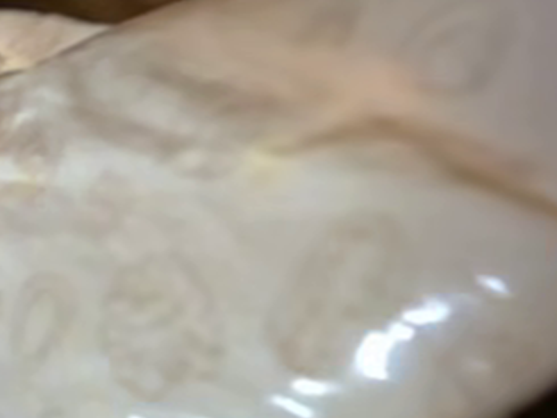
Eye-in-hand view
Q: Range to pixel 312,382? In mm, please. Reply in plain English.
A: Pixel 312,382 sits about 72 mm away.
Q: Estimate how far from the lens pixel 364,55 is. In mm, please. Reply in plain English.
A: Roughly 81 mm.
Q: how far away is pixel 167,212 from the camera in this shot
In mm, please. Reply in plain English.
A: Depth: 83 mm.
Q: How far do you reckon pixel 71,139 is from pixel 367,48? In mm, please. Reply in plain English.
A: I'd say 37 mm.
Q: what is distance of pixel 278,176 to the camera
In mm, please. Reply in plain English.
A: Close to 79 mm.
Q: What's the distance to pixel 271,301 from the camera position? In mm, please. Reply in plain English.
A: 75 mm or so.
